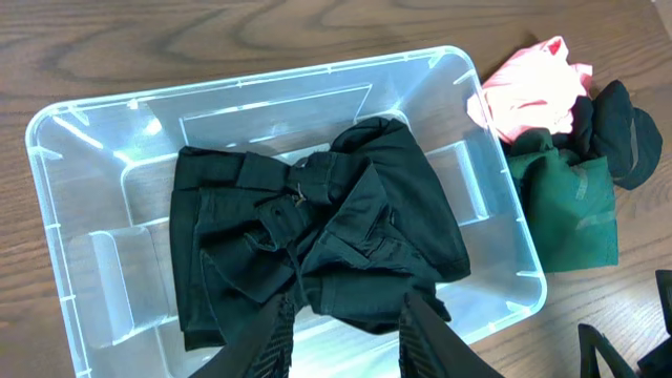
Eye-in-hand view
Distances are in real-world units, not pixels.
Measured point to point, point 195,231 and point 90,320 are 11.3 centimetres apart.
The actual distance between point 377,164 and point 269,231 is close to 13.7 centimetres.
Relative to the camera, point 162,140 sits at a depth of 33.2 centimetres.
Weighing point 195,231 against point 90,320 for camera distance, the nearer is point 90,320.
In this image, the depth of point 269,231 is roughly 33.6 centimetres.
